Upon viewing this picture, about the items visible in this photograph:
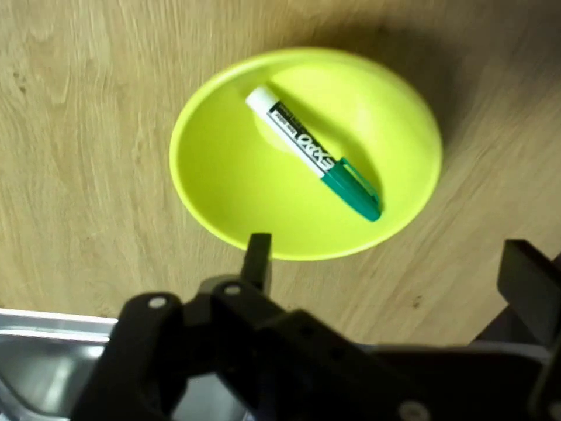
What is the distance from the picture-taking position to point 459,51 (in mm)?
294

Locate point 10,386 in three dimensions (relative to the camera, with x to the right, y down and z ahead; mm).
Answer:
(-472, 309, 771)

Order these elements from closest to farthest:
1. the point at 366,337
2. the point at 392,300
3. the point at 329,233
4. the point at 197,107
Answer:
1. the point at 197,107
2. the point at 329,233
3. the point at 392,300
4. the point at 366,337

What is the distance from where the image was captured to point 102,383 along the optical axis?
0.08 meters

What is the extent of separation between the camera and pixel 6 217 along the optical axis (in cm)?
42.7

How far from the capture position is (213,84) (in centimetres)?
24.0

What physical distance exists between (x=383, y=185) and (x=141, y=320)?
24.3 centimetres

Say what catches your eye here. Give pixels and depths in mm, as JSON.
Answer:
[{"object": "yellow bowl", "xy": [224, 181], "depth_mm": 313}]

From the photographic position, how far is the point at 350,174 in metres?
0.31

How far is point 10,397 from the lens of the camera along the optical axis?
80.2 cm

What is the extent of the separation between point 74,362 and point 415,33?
0.67 meters

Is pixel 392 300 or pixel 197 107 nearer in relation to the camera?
pixel 197 107

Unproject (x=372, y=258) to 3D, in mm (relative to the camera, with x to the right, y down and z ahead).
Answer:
(98, 51, 452)

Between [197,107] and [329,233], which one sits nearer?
[197,107]

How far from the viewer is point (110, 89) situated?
1.058ft

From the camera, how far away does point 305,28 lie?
0.29 metres

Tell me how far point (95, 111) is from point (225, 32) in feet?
0.40

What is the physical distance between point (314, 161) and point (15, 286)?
413mm
